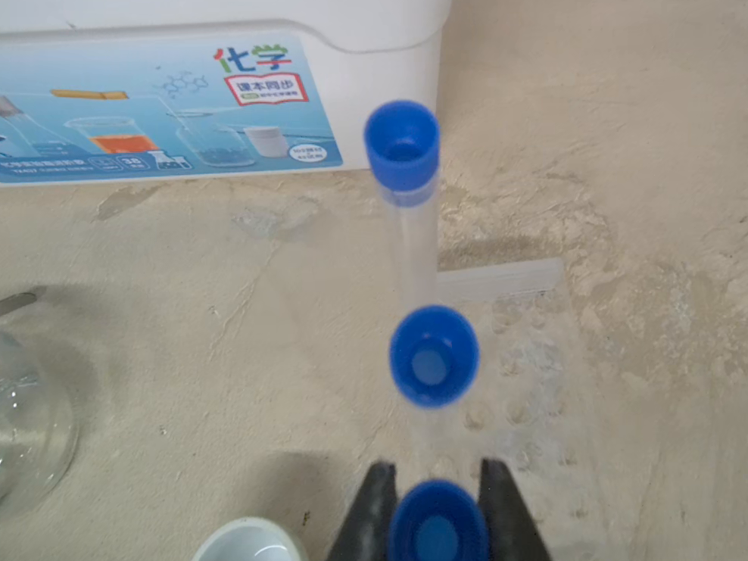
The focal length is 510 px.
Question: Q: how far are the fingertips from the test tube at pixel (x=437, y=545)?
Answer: 0.7 inches.

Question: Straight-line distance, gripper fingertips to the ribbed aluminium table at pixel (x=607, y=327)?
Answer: No ribbed aluminium table in view.

